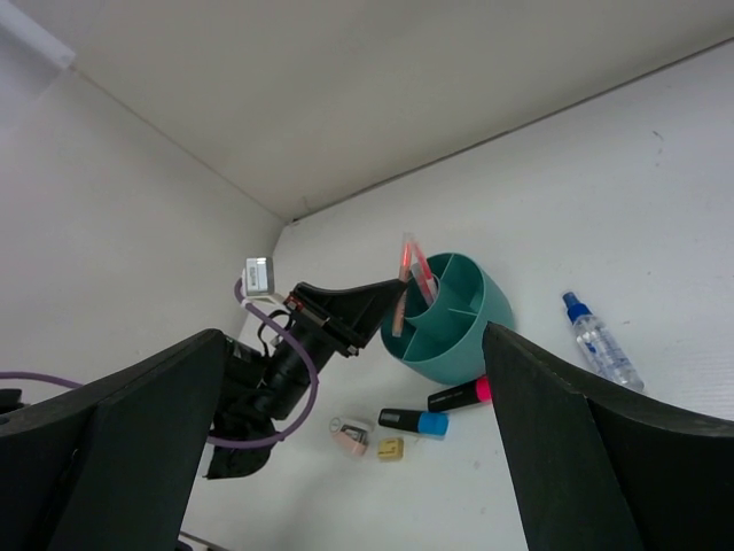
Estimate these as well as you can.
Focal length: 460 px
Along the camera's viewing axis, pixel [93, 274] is 86 centimeters out.
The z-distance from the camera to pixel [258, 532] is 66 centimeters.
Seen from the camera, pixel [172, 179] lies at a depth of 101 centimeters.
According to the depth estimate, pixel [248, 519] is 68 centimeters from the camera.
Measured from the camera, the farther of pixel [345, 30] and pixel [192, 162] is pixel [192, 162].
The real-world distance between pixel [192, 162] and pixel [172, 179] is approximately 7 centimeters.
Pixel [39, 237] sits 81 centimeters from the camera.
